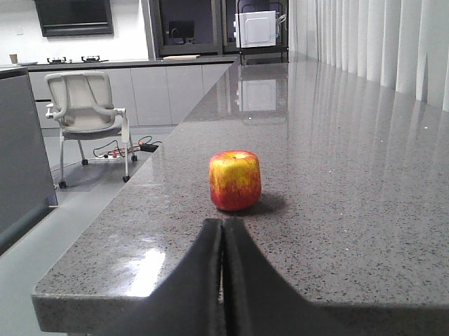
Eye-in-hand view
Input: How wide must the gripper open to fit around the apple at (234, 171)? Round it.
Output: 0.06m
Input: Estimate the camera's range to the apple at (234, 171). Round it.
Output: 0.40m
